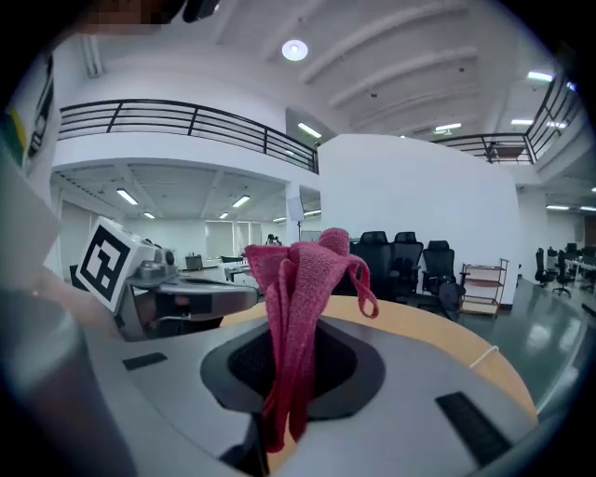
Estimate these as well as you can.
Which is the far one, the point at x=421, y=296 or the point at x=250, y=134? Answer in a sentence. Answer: Comparing the point at x=250, y=134 and the point at x=421, y=296, the more distant object is the point at x=250, y=134.
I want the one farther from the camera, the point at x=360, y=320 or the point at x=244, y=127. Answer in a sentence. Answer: Ranking the point at x=360, y=320 and the point at x=244, y=127 by depth, the farther comes out as the point at x=244, y=127.
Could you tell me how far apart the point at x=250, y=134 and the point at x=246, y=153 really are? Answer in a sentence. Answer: The direct distance between the point at x=250, y=134 and the point at x=246, y=153 works out to 63 cm.
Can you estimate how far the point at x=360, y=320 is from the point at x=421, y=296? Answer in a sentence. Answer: The distance separating the point at x=421, y=296 and the point at x=360, y=320 is roughly 187 cm.
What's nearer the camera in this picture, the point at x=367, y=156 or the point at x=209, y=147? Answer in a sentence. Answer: Checking the point at x=367, y=156 against the point at x=209, y=147, the one with less depth is the point at x=209, y=147.
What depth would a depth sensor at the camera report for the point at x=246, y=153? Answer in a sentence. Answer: The estimated depth of the point at x=246, y=153 from the camera is 234 cm.
